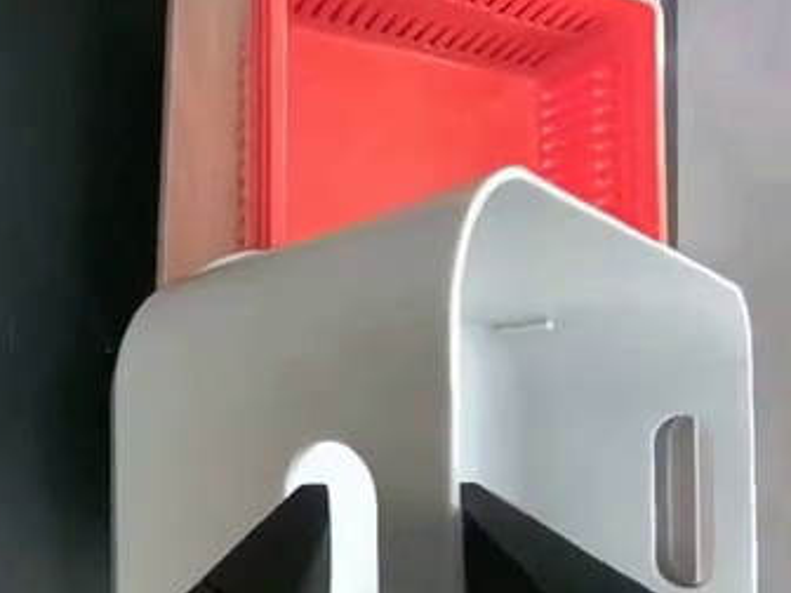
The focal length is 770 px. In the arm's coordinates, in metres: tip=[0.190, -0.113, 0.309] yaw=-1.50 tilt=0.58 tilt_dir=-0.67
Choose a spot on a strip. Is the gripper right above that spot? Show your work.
Strip: at (399, 530)
Spot straight below the gripper: (407, 532)
Gap right in the picture ≈ -0.004 m
Gap up in the picture ≈ 0.001 m
Picture right, in the arm's axes = (cos(yaw), sin(yaw)) = (cos(-1.50), sin(-1.50)) = (0.071, -0.997)
Picture up, in the arm's axes = (-sin(yaw), cos(yaw)) = (0.997, 0.071)
Move = gap right × picture right + gap up × picture up = -0.004 × (0.071, -0.997) + 0.001 × (0.997, 0.071) = (0.001, 0.004) m
New position = tip + move = (0.190, -0.113) + (0.001, 0.004) = (0.191, -0.109) m
Length of the move = √(0.001² + 0.004²) = 0.004 m
Lined up (within 0.02 m)? 0.004 < 0.02, so yes
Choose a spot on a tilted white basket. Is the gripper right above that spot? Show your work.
Tilted white basket: at (575, 377)
Spot straight below the gripper: (407, 532)
Gap right in the picture ≈ 0.104 m
Gap up in the picture ≈ 0.033 m
Picture right, in the arm's axes = (cos(yaw), sin(yaw)) = (cos(-1.50), sin(-1.50)) = (0.071, -0.997)
Picture up, in the arm's axes = (-sin(yaw), cos(yaw)) = (0.997, 0.071)
Move = gap right × picture right + gap up × picture up = 0.104 × (0.071, -0.997) + 0.033 × (0.997, 0.071) = (0.040, -0.101) m
New position = tip + move = (0.190, -0.113) + (0.040, -0.101) = (0.230, -0.214) m
Length of the move = √(0.040² + (-0.101)²) = 0.109 m
Lined up (within 0.02 m)? 0.109 ≥ 0.02, so no
